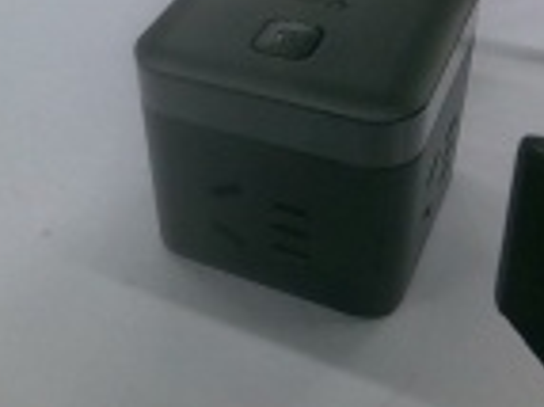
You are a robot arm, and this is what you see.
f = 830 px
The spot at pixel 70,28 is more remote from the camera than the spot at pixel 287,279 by 8.4 centimetres.
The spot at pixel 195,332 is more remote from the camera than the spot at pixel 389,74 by 2.9 centimetres.
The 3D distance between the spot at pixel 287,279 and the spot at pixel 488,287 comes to 4.4 centimetres.
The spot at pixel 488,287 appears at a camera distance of 19.5 centimetres.
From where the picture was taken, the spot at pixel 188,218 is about 18.8 centimetres away.
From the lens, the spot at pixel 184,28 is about 16.9 centimetres away.
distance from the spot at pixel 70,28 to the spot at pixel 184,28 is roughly 11.7 centimetres
